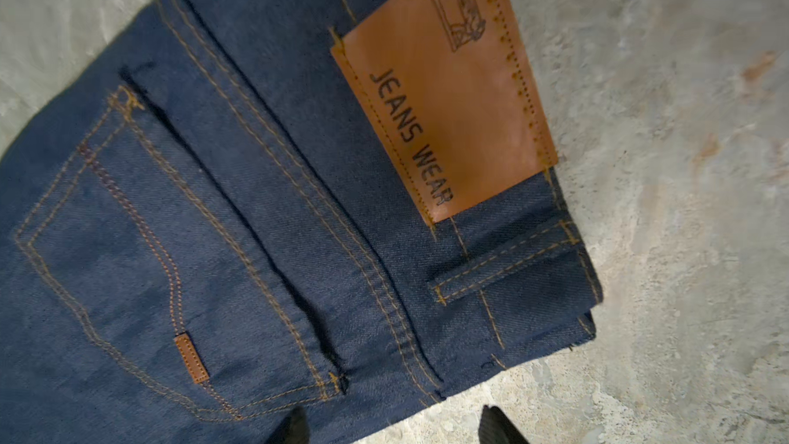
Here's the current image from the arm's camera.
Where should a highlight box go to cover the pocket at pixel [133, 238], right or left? Left
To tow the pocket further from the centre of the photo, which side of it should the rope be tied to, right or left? Left
